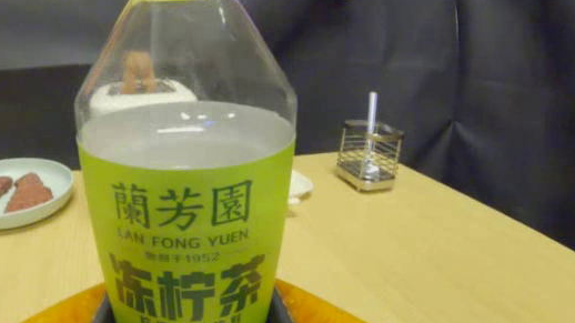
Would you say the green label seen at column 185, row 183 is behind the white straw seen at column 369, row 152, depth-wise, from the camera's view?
nope
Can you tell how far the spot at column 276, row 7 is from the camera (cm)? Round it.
The spot at column 276, row 7 sits about 67 cm away.
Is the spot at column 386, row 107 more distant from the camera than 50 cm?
yep
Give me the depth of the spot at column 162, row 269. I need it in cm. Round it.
8 cm or so.
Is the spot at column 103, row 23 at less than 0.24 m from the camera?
nope
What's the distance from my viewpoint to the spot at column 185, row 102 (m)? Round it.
0.08 m.
